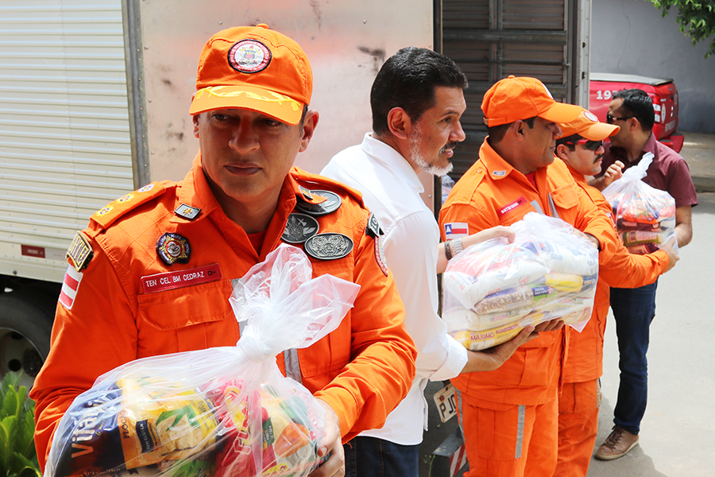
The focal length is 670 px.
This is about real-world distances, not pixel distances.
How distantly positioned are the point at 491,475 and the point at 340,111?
5.78 ft

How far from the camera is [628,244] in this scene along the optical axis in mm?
3662

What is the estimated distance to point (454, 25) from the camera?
5.32 m

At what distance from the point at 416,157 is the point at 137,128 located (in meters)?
1.43

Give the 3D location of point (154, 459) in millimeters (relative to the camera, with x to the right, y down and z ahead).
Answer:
(-341, 372, 1129)

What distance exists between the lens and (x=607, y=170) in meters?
3.90

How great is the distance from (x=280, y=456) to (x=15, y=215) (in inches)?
121

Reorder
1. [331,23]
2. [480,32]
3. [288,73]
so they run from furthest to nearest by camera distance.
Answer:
1. [480,32]
2. [331,23]
3. [288,73]

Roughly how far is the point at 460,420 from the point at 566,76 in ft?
9.95

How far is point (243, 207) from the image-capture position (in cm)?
158

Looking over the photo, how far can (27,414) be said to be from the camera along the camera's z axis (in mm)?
3152

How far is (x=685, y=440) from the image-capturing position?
4.21 meters

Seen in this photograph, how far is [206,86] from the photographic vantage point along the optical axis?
1517 millimetres

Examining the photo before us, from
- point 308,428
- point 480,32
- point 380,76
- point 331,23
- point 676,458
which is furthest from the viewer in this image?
point 480,32

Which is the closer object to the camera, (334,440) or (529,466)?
(334,440)

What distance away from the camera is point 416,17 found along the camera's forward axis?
123 inches

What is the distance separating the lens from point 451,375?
222cm

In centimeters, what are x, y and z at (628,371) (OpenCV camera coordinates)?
(164, 81, 407)

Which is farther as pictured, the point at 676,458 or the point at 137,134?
the point at 676,458

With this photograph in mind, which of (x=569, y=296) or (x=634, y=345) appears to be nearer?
(x=569, y=296)

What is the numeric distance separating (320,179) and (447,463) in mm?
1646

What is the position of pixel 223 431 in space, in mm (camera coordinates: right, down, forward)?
(-232, 333, 1162)

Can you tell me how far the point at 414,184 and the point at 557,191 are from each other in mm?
1163
